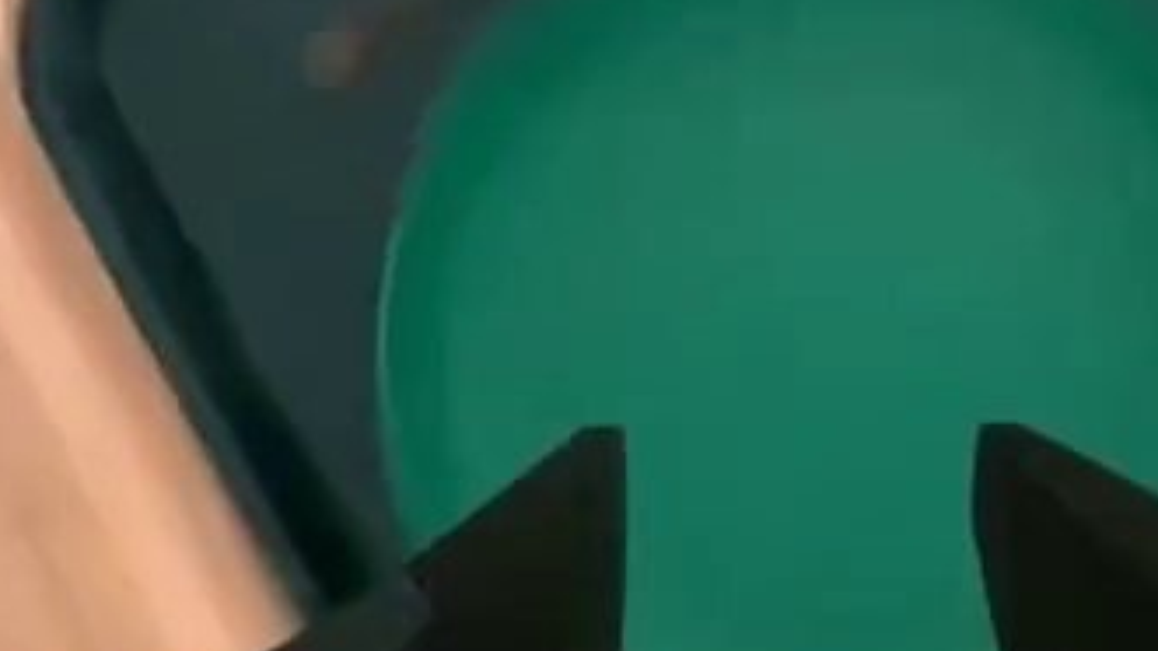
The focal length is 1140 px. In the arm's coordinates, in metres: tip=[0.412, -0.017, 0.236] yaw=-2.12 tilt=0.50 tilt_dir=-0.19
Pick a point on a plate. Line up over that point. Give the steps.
Plate: pixel (858, 306)
Spot straight below the gripper: (868, 417)
Offset right in the picture ≈ -0.002 m
Offset up in the picture ≈ 0.033 m
Picture right, in the arm's axes = (cos(yaw), sin(yaw)) = (cos(-2.12), sin(-2.12)) = (-0.522, -0.853)
Picture up, in the arm's axes = (-sin(yaw), cos(yaw)) = (0.853, -0.522)
Move = offset right · picture right + offset up · picture up = -0.002 · (-0.522, -0.853) + 0.033 · (0.853, -0.522) = (0.029, -0.016) m
New position = tip + move = (0.412, -0.017) + (0.029, -0.016) = (0.441, -0.033) m
Distance to move = √(0.029² + (-0.016)²) = 0.033 m
Already lined up (within 0.02 m)? 0.033 ≥ 0.02, so no
